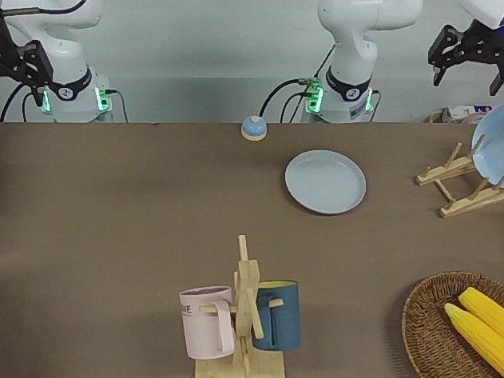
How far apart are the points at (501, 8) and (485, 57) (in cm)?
13.8
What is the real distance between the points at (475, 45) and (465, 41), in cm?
1.7
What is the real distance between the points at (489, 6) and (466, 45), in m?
0.118
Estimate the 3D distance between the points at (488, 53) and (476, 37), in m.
0.039
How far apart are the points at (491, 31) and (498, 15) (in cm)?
7.4
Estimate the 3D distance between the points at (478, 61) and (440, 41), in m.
0.069
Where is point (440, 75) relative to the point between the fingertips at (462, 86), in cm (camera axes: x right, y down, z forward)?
-4.8, -1.3, -2.2
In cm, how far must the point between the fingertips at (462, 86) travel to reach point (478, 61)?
6.4
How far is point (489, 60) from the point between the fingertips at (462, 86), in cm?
7.1
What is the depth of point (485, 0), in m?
0.645
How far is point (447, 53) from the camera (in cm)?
79.4
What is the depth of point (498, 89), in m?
0.808
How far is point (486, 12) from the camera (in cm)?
64.2
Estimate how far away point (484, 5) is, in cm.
64.3
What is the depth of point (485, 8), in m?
0.642
